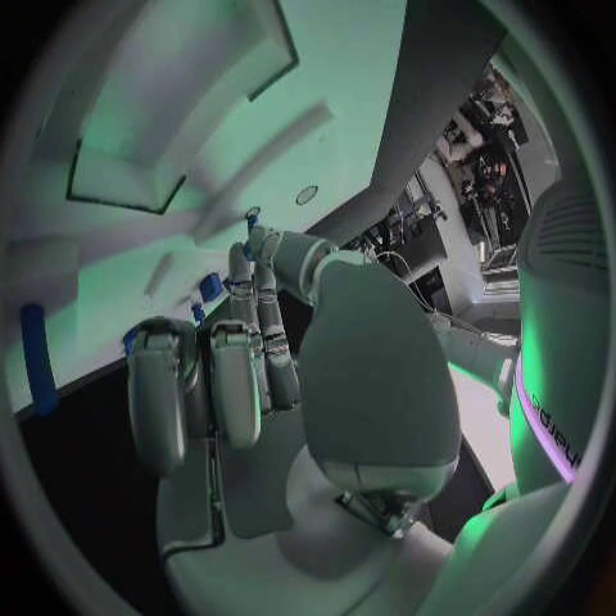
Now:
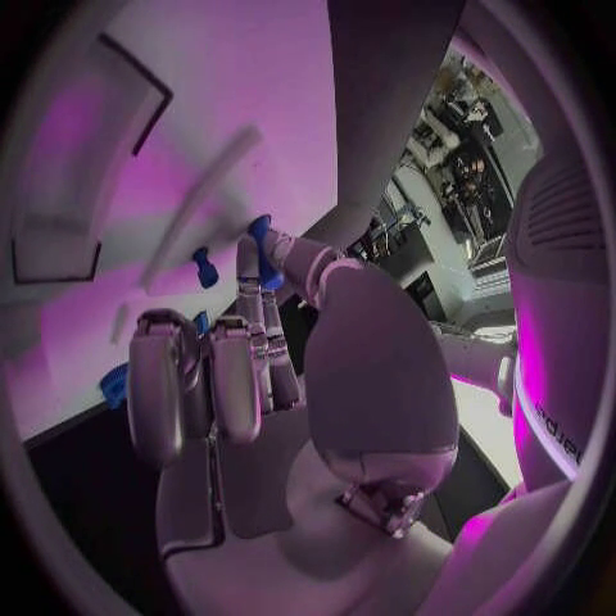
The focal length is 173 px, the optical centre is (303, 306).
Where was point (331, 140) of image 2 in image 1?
[378, 129]
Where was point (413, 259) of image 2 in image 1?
[427, 252]
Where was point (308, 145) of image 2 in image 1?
[360, 131]
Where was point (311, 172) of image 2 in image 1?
[356, 154]
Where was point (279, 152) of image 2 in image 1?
[338, 132]
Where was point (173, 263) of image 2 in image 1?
[228, 217]
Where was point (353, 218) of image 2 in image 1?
[377, 202]
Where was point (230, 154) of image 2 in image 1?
[302, 125]
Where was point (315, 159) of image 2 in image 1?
[362, 144]
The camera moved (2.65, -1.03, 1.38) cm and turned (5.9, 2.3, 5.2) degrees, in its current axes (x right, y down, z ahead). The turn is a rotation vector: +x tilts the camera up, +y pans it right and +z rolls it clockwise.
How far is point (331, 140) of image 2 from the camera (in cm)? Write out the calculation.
In image 1: (378, 129)
Lens distortion: too large to triangulate
Depth by eye ≈ 10.9 cm
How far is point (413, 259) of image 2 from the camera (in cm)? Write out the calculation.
In image 1: (427, 252)
Lens distortion: too large to triangulate
Depth by eye ≈ 130.4 cm
